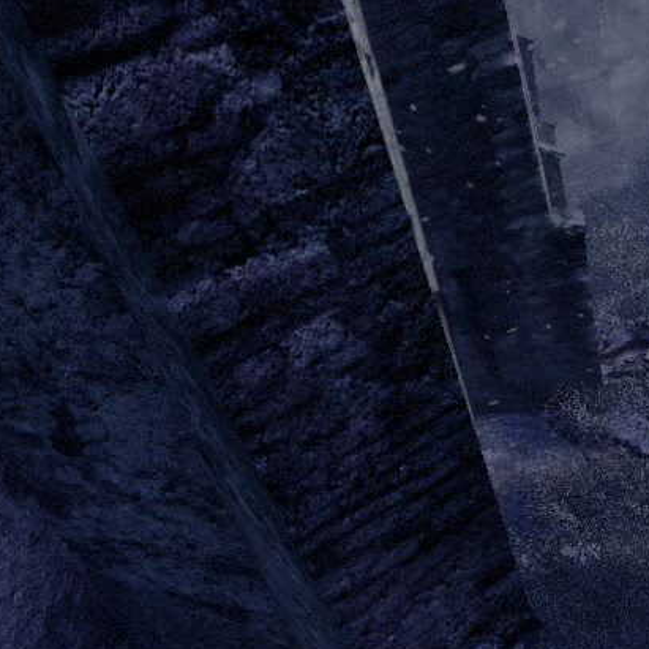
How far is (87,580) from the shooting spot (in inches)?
151

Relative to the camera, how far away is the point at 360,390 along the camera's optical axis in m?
1.32

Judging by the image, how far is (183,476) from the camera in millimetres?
2818

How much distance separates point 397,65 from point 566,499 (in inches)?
177

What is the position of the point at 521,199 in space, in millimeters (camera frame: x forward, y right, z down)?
(5653, 1997, -1257)

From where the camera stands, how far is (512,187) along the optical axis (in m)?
5.63

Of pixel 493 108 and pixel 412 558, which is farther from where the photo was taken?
pixel 493 108

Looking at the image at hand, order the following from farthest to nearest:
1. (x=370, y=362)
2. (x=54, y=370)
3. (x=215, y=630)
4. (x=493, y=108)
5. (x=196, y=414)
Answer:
(x=493, y=108), (x=215, y=630), (x=54, y=370), (x=196, y=414), (x=370, y=362)

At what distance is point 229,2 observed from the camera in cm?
106

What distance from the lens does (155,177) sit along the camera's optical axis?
103 centimetres

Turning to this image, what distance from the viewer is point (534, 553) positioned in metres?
4.26

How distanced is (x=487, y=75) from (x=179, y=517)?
486cm

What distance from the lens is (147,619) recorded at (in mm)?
3901

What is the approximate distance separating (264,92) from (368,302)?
53 centimetres

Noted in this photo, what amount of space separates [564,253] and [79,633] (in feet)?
19.3

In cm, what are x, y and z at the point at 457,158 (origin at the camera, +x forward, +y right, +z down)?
(566, 134, -170)

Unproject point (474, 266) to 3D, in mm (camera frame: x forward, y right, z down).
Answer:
(6104, 1668, -632)

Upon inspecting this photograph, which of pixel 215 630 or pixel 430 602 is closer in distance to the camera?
pixel 430 602

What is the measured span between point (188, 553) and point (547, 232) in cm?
478

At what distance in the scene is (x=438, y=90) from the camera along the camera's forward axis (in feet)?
17.8

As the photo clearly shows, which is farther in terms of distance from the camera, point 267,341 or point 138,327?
point 138,327

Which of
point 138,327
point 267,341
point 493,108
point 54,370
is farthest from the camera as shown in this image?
point 493,108

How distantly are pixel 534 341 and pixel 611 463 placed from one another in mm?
1547
